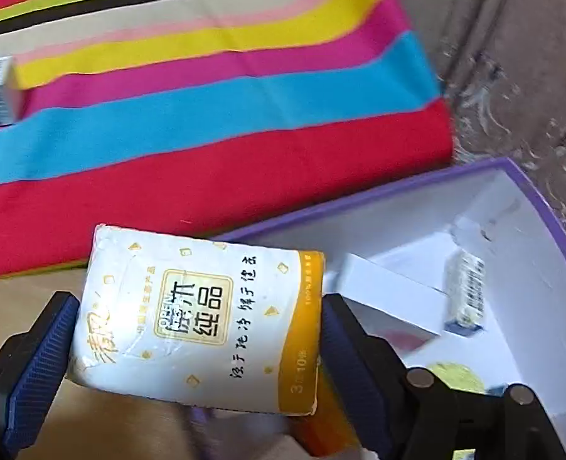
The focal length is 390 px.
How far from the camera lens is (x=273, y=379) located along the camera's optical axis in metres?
0.104

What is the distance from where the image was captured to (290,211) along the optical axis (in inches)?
9.85

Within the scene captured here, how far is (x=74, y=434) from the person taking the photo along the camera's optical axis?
11.4 cm

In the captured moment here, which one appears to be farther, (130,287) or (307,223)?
(307,223)

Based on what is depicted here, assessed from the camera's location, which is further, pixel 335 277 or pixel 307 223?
pixel 335 277

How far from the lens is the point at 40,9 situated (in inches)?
12.83

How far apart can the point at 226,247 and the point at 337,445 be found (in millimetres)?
183

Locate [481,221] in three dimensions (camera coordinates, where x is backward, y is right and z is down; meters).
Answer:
(-0.354, 0.202, -0.004)

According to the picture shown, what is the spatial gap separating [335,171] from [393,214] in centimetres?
6.1

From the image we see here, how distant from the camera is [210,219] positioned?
0.227 meters

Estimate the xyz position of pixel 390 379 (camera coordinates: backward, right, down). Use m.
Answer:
(-0.081, 0.026, 0.034)

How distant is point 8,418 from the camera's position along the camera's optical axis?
0.057m

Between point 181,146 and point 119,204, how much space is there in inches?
2.38

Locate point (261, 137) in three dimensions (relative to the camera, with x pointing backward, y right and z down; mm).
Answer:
(-267, -14, -65)

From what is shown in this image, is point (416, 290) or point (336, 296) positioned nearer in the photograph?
point (336, 296)

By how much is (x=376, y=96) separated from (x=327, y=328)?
26.4 cm

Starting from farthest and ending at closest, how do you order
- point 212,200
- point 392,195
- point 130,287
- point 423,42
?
point 423,42, point 392,195, point 212,200, point 130,287

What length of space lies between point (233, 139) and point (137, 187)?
77 mm

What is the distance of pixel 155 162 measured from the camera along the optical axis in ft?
0.781

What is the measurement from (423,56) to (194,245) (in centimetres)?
30.8

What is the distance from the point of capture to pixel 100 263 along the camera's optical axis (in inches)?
4.08

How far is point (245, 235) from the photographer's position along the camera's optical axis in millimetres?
216

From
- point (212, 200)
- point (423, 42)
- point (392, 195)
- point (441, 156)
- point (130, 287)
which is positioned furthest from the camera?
point (423, 42)
